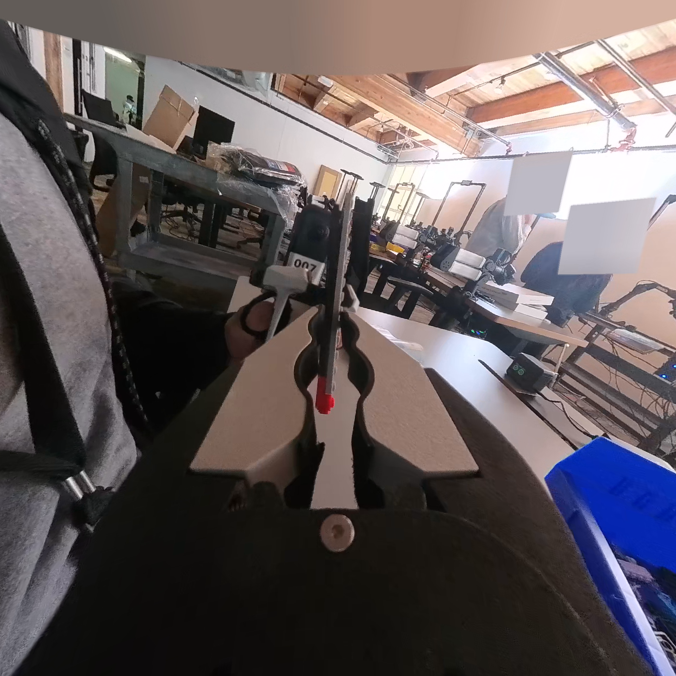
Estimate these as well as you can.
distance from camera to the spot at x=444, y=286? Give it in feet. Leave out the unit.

5.2

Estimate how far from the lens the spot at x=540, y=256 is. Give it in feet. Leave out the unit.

6.8

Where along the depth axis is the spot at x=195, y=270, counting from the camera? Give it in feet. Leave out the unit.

6.3

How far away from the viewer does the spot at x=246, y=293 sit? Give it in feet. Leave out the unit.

1.8

